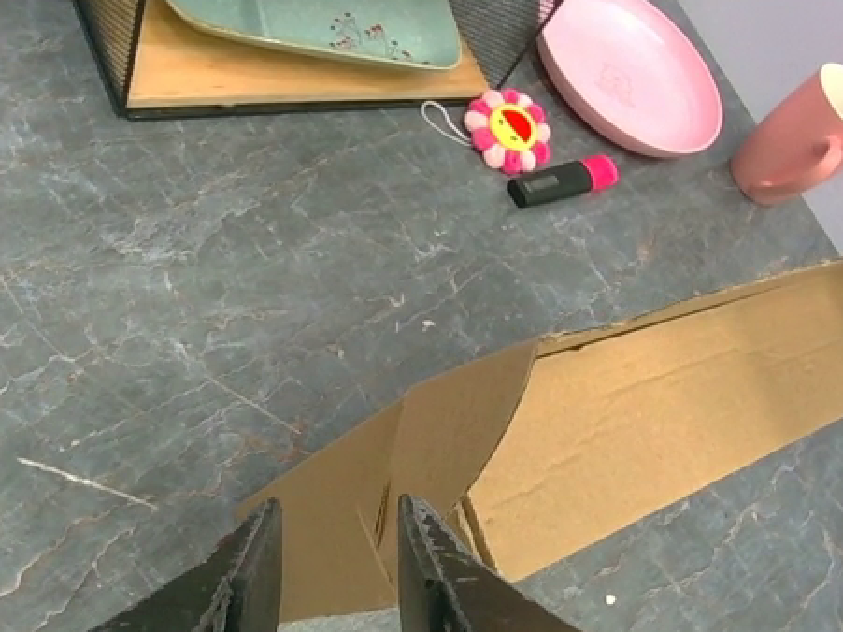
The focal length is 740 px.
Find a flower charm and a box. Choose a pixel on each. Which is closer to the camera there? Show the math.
Flower charm: at (505, 122), depth ≈ 54.9 cm
Box: at (554, 440), depth ≈ 22.6 cm
Comparison: 22.6 < 54.9
Closer to the camera: box
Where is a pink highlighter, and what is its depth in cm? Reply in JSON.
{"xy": [571, 178], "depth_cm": 55.8}
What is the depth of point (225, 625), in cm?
8.8
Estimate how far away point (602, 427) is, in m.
0.236
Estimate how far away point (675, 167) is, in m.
0.648
